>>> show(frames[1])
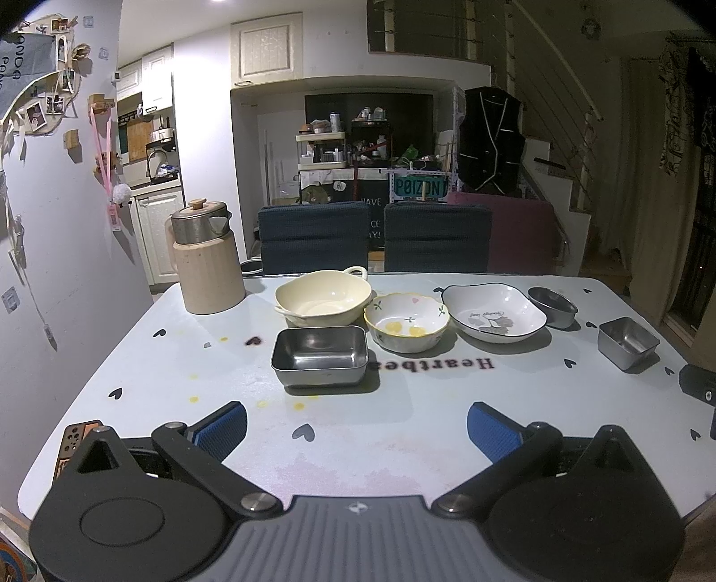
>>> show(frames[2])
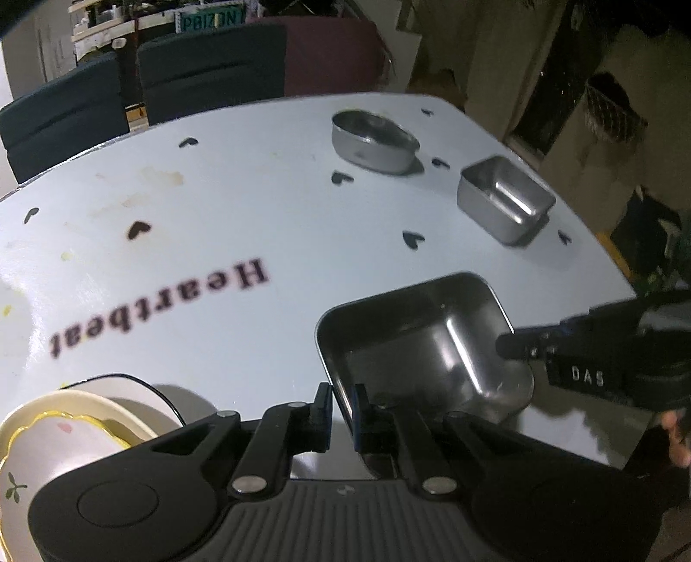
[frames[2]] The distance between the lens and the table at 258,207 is 32 centimetres.
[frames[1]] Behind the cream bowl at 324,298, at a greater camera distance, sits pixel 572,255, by 156 centimetres.
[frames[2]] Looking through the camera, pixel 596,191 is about 160 centimetres away.
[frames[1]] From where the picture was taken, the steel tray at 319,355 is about 55 centimetres away.
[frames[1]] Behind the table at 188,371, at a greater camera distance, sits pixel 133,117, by 154 centimetres.
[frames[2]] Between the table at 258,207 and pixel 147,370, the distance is 20 centimetres.
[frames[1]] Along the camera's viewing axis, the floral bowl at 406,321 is 62 centimetres out.
